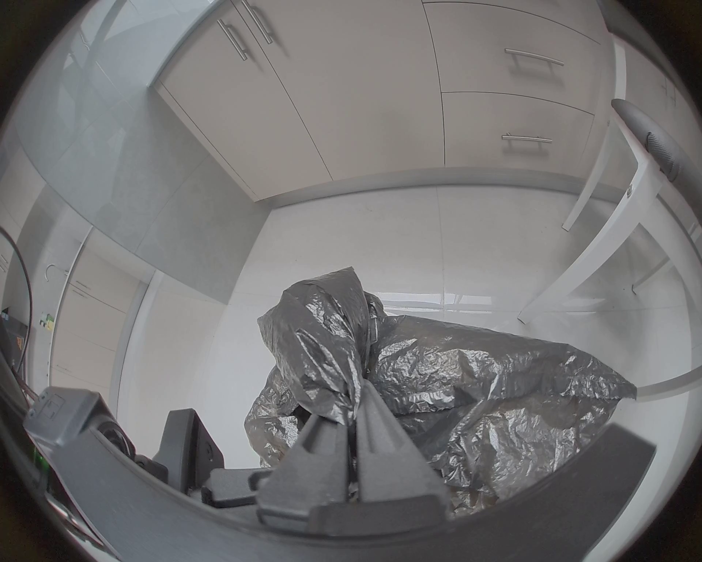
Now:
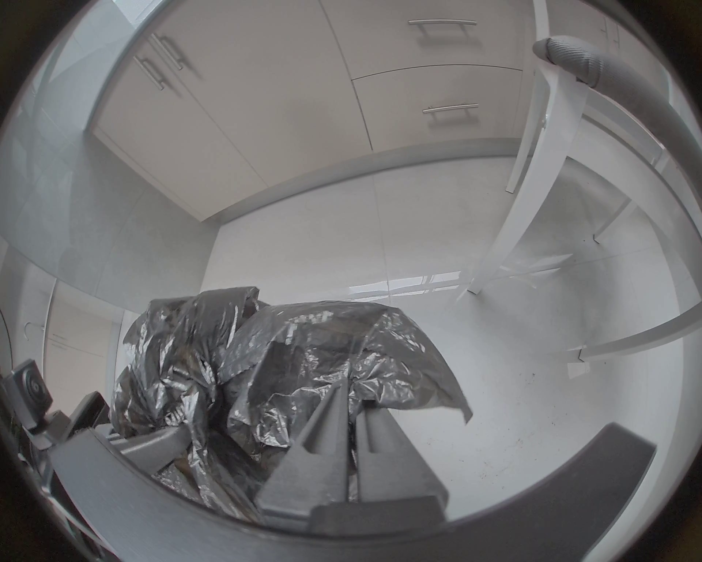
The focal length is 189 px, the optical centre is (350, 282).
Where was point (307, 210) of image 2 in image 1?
[367, 210]
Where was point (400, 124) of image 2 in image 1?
[477, 144]
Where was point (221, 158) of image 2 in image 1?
[291, 143]
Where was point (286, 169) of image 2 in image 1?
[355, 166]
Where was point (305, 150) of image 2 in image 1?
[379, 151]
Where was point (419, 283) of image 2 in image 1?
[473, 303]
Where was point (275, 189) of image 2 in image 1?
[336, 183]
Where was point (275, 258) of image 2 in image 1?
[329, 251]
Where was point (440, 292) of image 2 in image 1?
[491, 316]
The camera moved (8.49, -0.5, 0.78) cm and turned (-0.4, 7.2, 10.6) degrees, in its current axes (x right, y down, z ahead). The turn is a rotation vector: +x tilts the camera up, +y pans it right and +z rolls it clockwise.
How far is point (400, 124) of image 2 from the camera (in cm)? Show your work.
Same point in image 1: (477, 144)
Lens distortion: too large to triangulate
Estimated depth: about 41.3 cm
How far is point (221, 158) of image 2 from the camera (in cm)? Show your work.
Same point in image 1: (291, 143)
Lens distortion: too large to triangulate
Estimated depth: about 45.7 cm
